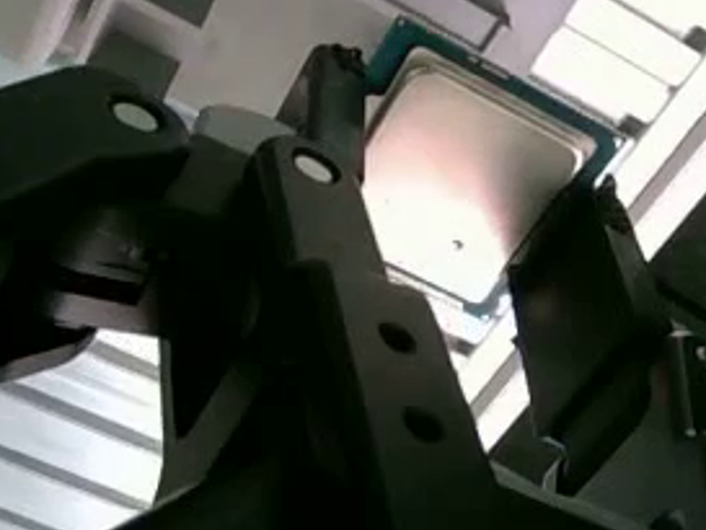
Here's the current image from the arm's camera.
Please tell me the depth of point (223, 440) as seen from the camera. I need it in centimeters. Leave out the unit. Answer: 10.2
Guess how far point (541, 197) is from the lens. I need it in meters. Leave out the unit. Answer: 0.151
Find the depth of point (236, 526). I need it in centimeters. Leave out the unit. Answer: 7.6
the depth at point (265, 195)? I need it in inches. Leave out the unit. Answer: 4.2
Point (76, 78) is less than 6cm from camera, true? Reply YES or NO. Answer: NO.
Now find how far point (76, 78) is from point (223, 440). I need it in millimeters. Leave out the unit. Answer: 42
